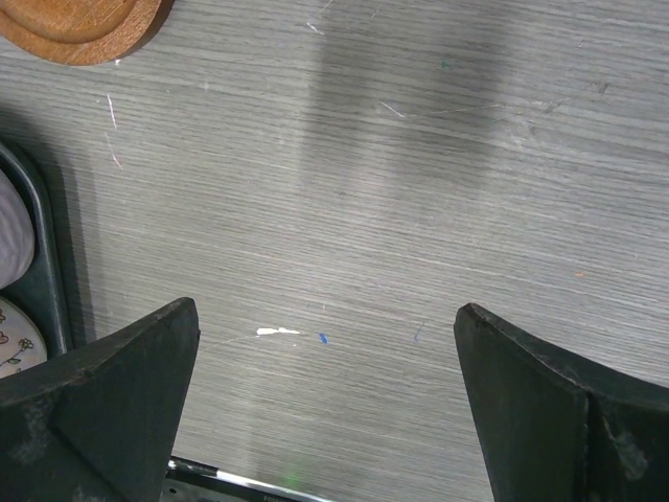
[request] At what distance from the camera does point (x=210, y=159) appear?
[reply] About 227 millimetres.
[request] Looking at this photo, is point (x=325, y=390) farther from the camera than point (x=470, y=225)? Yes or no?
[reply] Yes.
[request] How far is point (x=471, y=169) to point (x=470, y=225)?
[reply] About 28 millimetres.
